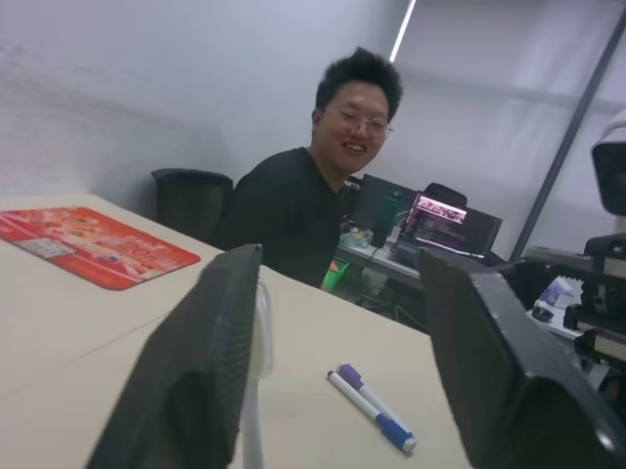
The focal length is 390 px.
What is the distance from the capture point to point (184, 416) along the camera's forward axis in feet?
0.21

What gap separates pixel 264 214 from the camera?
838mm

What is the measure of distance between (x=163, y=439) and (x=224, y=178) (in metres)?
1.20

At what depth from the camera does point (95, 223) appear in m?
0.66

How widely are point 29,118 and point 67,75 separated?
117 mm

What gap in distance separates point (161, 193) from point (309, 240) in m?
0.39

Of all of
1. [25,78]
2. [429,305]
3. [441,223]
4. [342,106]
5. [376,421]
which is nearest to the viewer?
[429,305]

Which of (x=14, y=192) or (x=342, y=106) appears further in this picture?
(x=342, y=106)

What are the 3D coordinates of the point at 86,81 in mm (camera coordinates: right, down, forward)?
(-447, -306, 753)

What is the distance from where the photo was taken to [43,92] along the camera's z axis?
67.6cm

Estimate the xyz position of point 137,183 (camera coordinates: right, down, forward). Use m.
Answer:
(-0.430, -0.130, 0.943)

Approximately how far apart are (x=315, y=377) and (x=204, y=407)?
368 mm

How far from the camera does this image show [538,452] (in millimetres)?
70

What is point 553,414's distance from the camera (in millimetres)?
67

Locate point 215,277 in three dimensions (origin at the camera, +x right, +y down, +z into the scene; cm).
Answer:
(-2.0, 0.9, 7.9)

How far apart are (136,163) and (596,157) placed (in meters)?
0.93

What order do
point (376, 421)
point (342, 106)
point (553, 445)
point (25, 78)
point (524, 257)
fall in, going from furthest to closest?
point (342, 106) > point (25, 78) > point (376, 421) > point (524, 257) > point (553, 445)

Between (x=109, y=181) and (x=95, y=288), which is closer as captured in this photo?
(x=95, y=288)

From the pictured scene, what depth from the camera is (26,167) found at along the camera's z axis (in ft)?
2.24

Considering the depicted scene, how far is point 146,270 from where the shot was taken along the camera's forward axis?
1.761 feet

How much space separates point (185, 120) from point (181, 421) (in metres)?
1.07

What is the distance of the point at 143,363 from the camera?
6.7 centimetres

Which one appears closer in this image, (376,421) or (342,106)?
(376,421)
